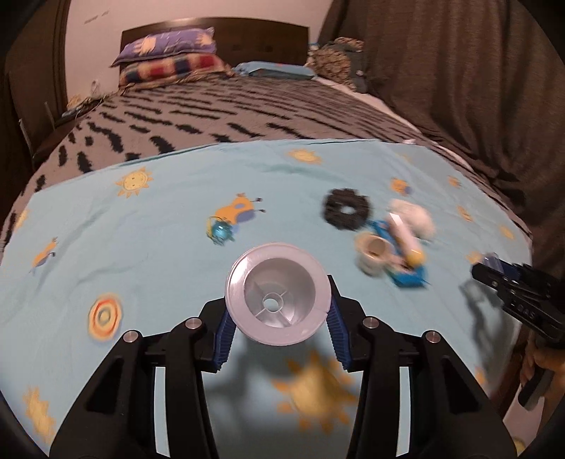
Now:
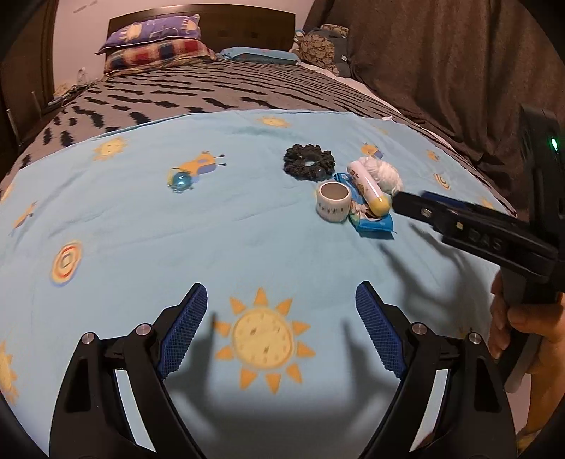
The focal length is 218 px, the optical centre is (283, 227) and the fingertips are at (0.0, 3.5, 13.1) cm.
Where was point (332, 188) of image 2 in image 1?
[373, 243]
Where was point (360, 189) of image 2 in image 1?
[396, 240]
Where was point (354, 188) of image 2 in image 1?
[391, 238]
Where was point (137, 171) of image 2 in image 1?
[169, 216]
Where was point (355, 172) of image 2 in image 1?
[393, 223]
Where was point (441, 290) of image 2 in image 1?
[467, 336]
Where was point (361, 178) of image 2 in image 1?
[400, 230]
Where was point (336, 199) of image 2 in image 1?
[378, 255]
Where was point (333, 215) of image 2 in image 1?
[374, 270]
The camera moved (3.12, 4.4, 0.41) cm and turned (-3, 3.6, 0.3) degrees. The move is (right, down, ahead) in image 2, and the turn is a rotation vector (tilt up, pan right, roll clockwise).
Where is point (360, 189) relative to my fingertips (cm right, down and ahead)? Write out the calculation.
Match in image 1: (396, 240)
Lens distortion: too large to triangulate
Estimated depth ≈ 21.9 cm
Right of the camera ≈ 8.1 cm
Down from the camera ≈ -4.0 cm
From the fingertips = (right, down, depth) - fingertips = (8.1, -4.0, 21.9) - (0.0, 3.5, 13.1) = (8.1, -7.5, 8.8) cm
Between the fingers? no
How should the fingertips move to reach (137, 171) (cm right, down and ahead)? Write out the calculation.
Match in image 1: (169, 216)
Lens distortion: too large to triangulate
Estimated depth ≈ 22.0 cm
Right of the camera ≈ -18.2 cm
Down from the camera ≈ -6.9 cm
From the fingertips = (right, down, depth) - fingertips = (-18.2, -6.9, 22.0) - (0.0, 3.5, 13.1) = (-18.2, -10.4, 8.9) cm
Between the fingers? no
